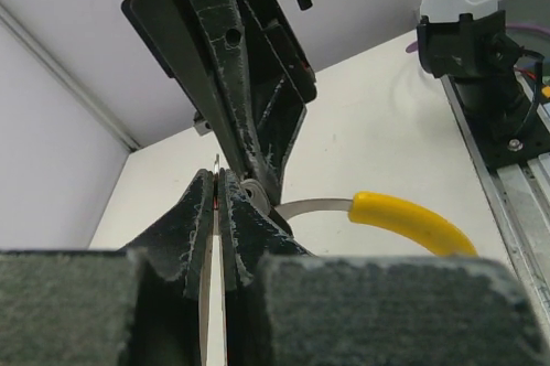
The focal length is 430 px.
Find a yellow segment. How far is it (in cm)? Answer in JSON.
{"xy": [396, 215], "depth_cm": 17.8}
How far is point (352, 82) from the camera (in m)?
0.747
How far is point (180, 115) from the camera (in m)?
1.038
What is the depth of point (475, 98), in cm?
50.8
